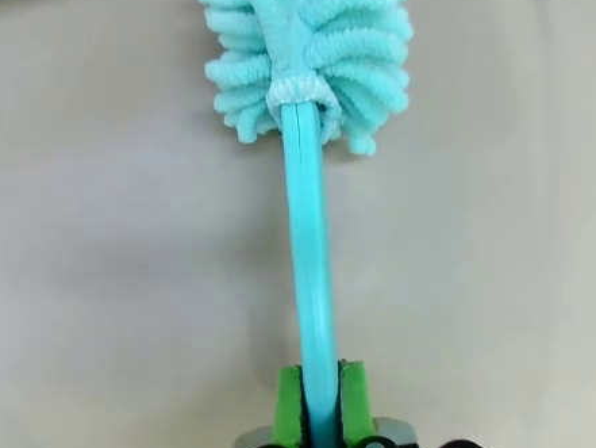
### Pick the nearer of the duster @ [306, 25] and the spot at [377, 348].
duster @ [306, 25]

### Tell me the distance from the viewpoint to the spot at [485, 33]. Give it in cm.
22.3

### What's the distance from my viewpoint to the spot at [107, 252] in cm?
19.2

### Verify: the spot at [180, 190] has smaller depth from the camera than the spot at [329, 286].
no

